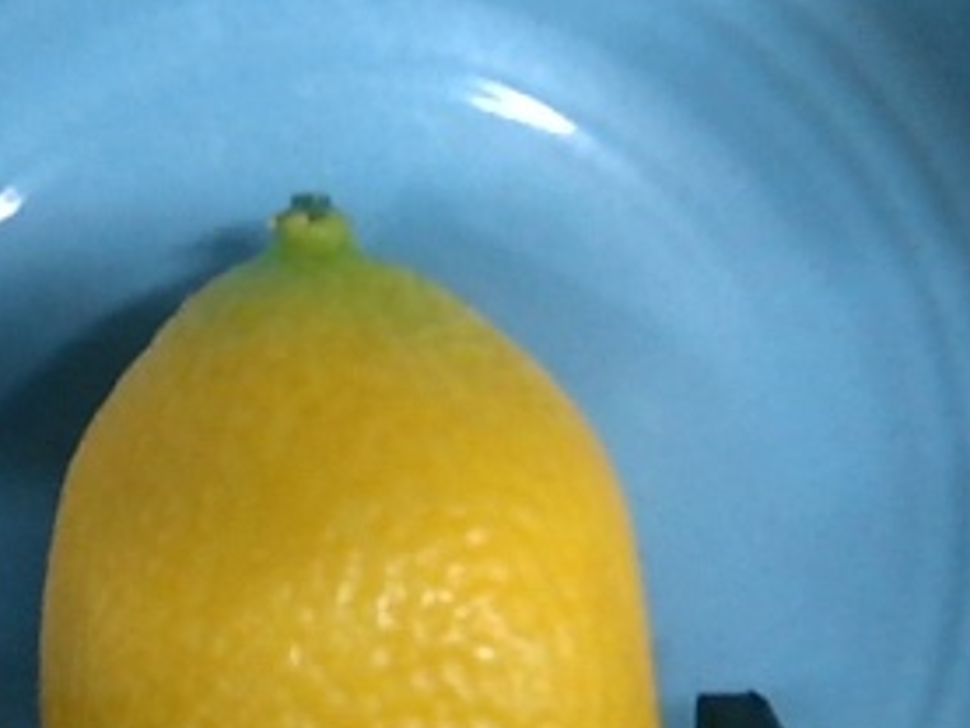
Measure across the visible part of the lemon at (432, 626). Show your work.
Actual span ~ 5.2 cm
Edges: (43, 626), (646, 626)
Span in the image = 646 - 43 = 603 px
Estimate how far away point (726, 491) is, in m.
0.157
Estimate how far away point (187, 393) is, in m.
0.117
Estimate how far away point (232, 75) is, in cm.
15.3
